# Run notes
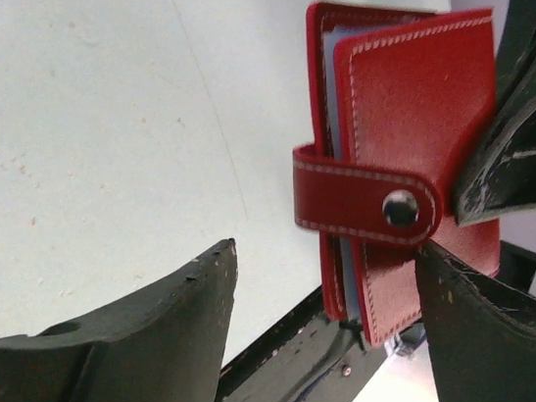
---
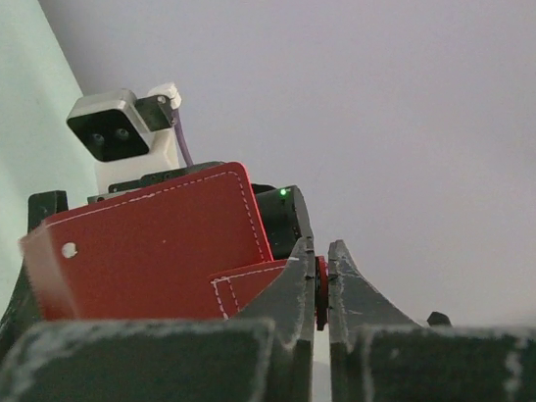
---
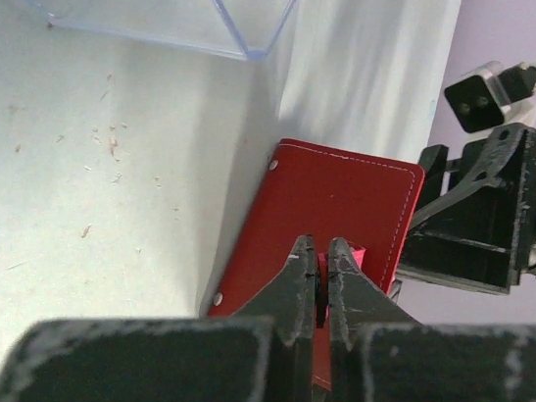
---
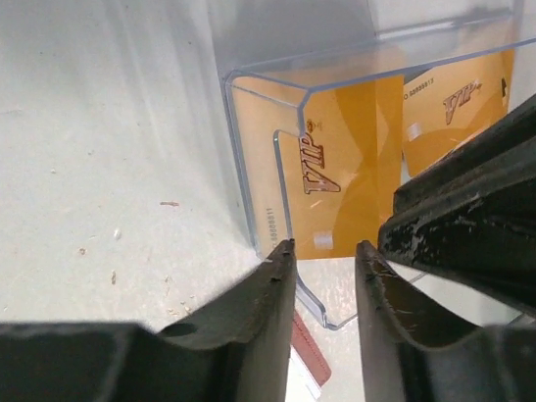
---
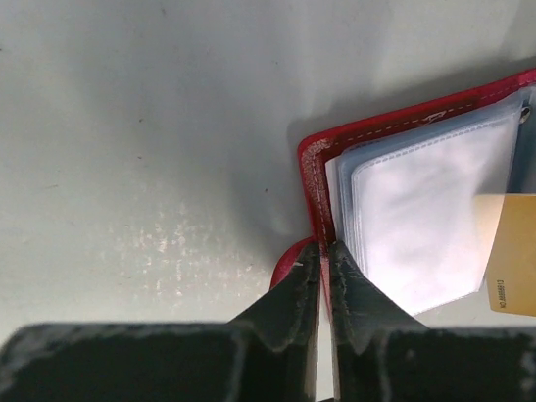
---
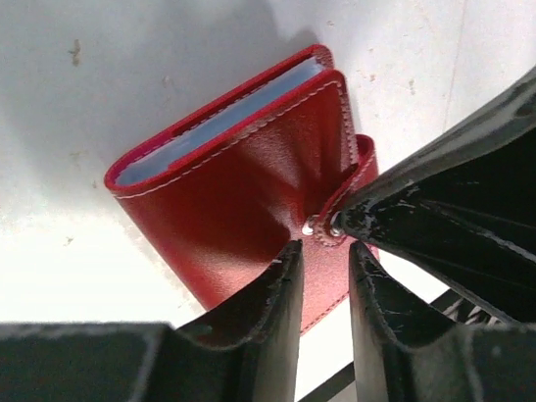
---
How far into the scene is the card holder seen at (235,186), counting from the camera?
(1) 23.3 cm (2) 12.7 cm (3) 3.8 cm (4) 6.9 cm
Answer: (2) 12.7 cm
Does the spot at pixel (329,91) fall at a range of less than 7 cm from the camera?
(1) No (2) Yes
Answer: (1) No
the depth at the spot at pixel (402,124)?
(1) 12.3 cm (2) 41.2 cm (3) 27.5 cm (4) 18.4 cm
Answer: (4) 18.4 cm
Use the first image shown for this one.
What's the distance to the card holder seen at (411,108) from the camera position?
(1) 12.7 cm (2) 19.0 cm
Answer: (1) 12.7 cm
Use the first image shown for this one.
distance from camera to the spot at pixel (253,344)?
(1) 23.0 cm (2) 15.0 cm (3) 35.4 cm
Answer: (3) 35.4 cm
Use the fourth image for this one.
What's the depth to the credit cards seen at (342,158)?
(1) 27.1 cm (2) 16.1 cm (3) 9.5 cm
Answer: (2) 16.1 cm
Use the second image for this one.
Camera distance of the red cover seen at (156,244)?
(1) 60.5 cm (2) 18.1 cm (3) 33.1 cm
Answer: (2) 18.1 cm
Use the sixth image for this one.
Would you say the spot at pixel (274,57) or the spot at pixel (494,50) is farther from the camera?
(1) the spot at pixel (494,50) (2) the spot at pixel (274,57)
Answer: (1) the spot at pixel (494,50)
